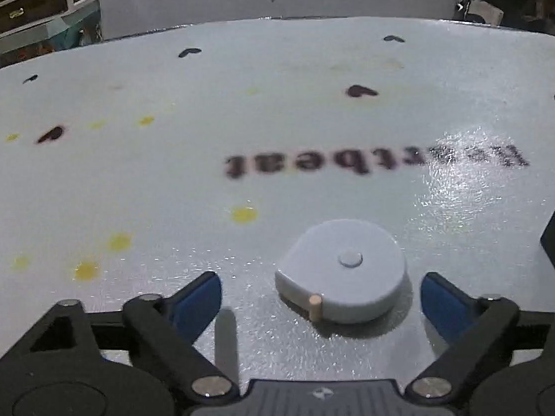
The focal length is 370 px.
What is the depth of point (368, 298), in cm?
14.8
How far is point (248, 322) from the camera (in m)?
0.155
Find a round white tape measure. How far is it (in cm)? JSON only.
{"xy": [341, 276], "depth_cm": 15.6}
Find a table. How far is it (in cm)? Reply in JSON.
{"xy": [273, 106], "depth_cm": 30.0}
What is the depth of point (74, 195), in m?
0.213
